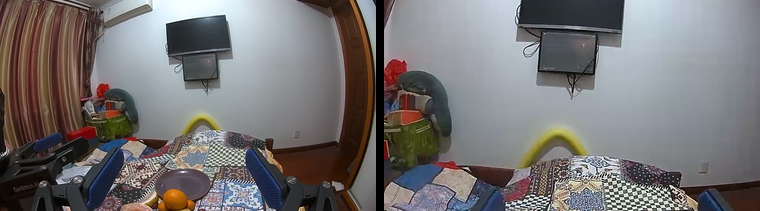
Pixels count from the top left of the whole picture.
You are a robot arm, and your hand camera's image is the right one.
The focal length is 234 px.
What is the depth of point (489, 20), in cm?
145.4
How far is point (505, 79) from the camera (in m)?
1.56
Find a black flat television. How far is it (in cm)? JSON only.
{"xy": [571, 3], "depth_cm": 144.6}
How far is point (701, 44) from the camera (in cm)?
167.7
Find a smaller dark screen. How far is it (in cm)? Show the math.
Location: (568, 58)
Opposite edges: (539, 51), (595, 54)
Size in pixels = √((595 − 539)² + (54 − 51)²) = 56 px
Actual size ≈ 38.2 cm
Depth = focal length × actual size / size in pixels = 234 × 38.2 / 56 = 159.6 cm
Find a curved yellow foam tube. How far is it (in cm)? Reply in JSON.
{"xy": [556, 134], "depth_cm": 165.8}
